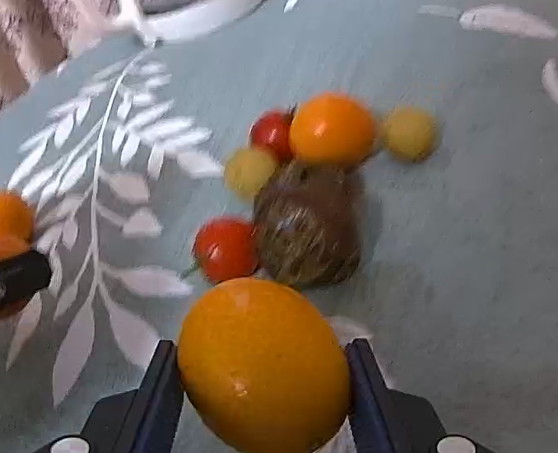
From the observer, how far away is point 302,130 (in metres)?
0.23

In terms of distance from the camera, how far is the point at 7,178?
34.3 cm

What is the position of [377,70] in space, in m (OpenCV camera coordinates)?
(0.060, -0.095, 0.296)

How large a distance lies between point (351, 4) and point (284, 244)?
0.916 feet

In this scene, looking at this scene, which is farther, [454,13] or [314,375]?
[454,13]

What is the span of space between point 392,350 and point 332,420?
2.61 inches

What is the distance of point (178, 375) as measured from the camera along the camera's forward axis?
0.11m

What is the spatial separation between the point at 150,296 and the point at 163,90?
202 millimetres

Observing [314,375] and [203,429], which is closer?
[314,375]

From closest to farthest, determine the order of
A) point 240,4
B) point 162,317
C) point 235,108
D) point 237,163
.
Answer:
point 162,317 < point 237,163 < point 235,108 < point 240,4

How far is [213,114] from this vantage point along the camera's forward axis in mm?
316

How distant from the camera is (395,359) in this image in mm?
161

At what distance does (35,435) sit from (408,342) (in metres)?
0.15

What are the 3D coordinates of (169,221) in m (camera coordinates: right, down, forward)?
(-0.055, -0.003, 0.252)

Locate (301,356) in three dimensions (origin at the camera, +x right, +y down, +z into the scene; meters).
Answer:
(0.005, 0.027, 0.103)

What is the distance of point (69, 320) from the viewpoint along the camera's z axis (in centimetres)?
22.0

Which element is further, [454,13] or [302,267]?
[454,13]

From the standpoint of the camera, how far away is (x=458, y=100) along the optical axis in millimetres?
252

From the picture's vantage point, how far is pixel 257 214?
0.19 m

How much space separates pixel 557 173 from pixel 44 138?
1.168 feet

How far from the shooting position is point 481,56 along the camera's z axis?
275 mm

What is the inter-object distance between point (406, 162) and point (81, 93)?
30.8cm

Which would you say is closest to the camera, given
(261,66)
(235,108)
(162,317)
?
(162,317)
